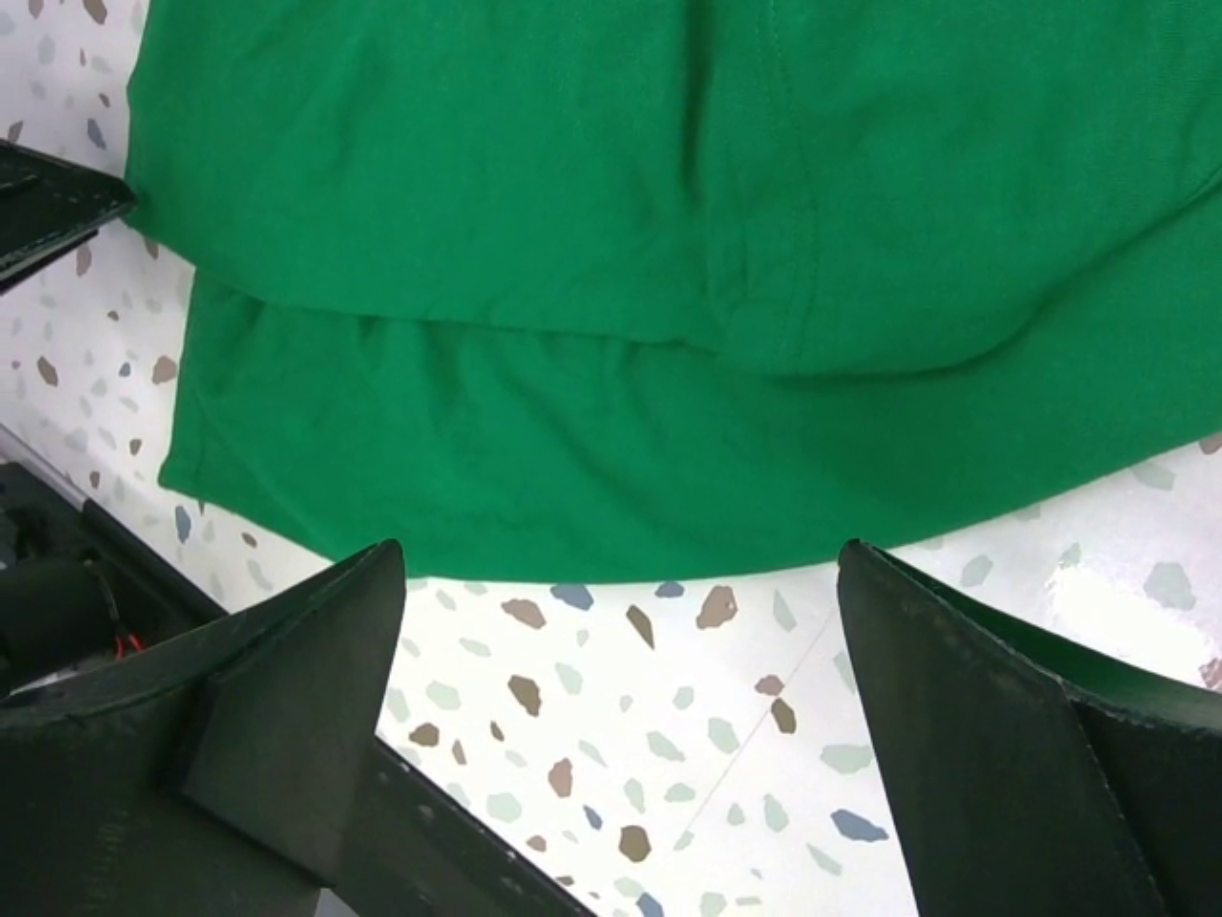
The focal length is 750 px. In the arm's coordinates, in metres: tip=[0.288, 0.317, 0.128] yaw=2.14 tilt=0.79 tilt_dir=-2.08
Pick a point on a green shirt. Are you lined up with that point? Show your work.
Green shirt: pixel (669, 230)
Spot straight below the gripper: (760, 468)
Error right in the image ~ -0.030 m
Error up in the image ~ 0.074 m
Image right, in the arm's axes = (cos(yaw), sin(yaw)) = (cos(2.14), sin(2.14)) = (-0.539, 0.842)
Image up, in the arm's axes = (-sin(yaw), cos(yaw)) = (-0.842, -0.539)
Move = error right * image right + error up * image up = -0.030 * (-0.539, 0.842) + 0.074 * (-0.842, -0.539) = (-0.046, -0.065) m
Target = tip + move = (0.288, 0.317) + (-0.046, -0.065) = (0.242, 0.252) m
Length of the move = sqrt((-0.046)**2 + (-0.065)**2) = 0.080 m
Lined up (within 0.02 m)? 0.080 >= 0.02, so no
